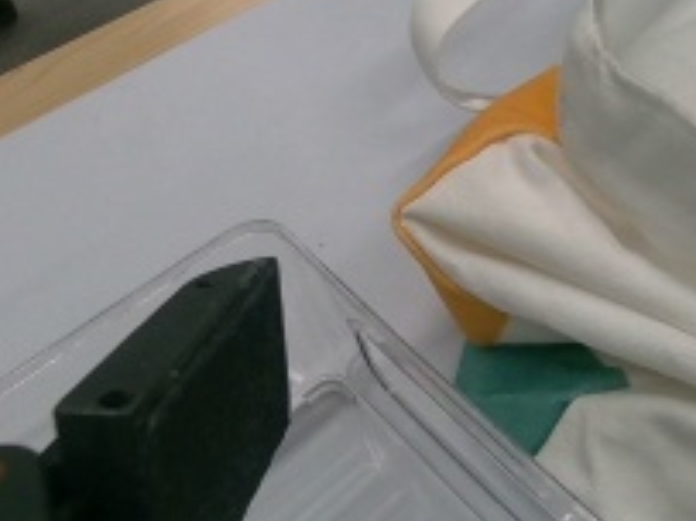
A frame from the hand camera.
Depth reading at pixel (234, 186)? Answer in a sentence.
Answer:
It's roughly 0.329 m from the lens.
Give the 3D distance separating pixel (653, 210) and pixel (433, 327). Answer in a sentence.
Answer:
It comes to 0.100 m.
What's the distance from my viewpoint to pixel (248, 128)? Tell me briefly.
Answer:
Estimated at 0.355 m.
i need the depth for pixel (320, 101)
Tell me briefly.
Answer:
Roughly 0.356 m.
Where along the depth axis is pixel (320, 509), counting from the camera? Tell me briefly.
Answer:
Roughly 0.224 m.
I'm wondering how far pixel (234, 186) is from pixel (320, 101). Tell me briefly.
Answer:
approx 0.062 m
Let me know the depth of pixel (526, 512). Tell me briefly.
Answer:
Roughly 0.206 m from the viewpoint.
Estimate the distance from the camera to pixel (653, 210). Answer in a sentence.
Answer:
Its depth is about 0.174 m.
